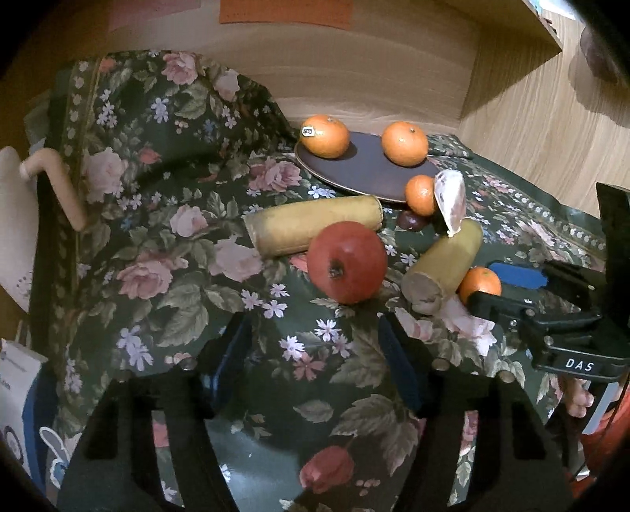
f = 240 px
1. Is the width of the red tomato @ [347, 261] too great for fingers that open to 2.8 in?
no
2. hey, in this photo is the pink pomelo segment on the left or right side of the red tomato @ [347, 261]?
right
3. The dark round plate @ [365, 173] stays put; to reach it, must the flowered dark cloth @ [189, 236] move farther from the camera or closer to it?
farther
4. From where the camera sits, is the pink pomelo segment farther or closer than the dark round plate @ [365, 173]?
closer
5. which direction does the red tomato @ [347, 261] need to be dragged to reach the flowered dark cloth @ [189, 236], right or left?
left
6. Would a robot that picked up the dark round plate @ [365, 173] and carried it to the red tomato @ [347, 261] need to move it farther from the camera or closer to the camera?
closer
